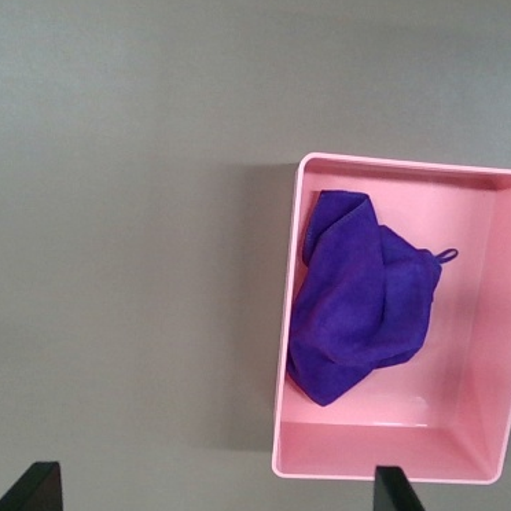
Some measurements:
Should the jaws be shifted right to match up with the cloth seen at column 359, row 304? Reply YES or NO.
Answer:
YES.
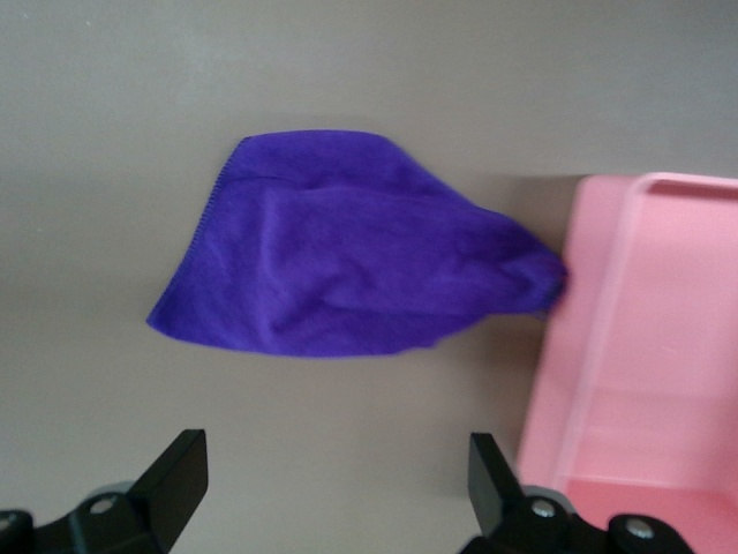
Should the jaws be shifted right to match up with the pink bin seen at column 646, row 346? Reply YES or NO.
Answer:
YES.
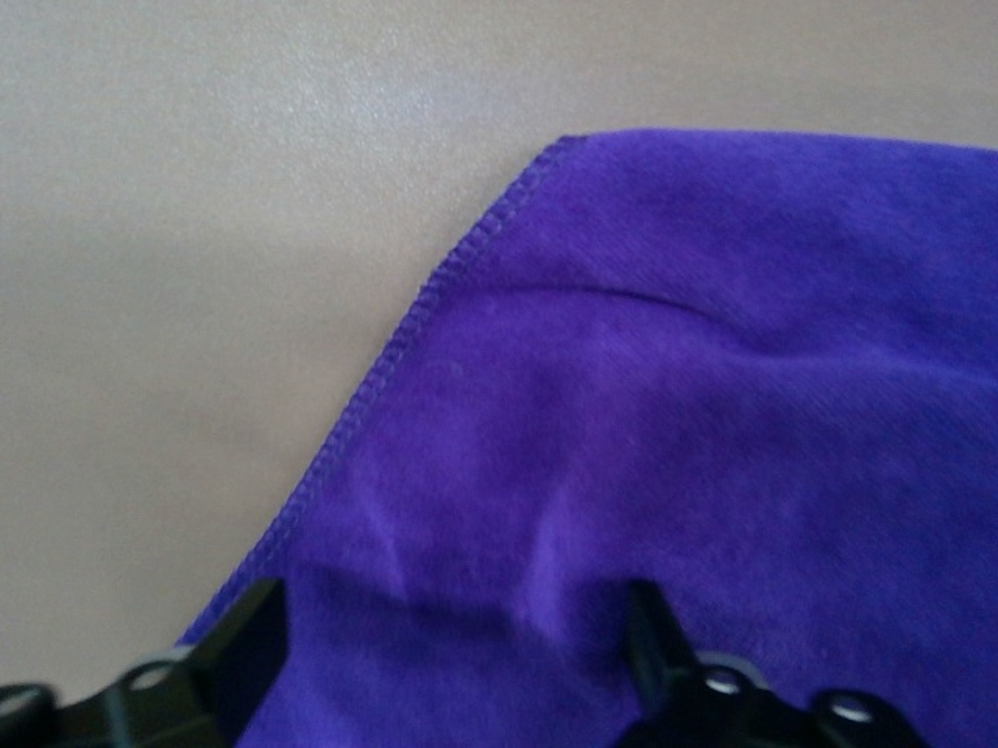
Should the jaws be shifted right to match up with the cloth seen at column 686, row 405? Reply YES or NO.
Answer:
YES.
